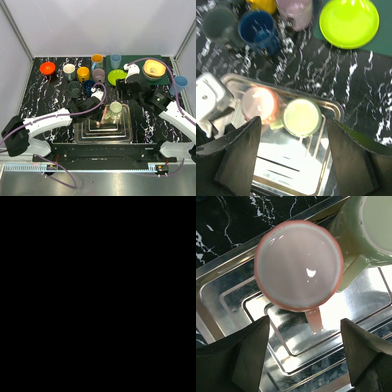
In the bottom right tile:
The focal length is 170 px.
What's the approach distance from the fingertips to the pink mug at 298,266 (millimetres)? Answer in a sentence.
The fingertips would draw level with the pink mug at 298,266 after a forward move of 29 mm.

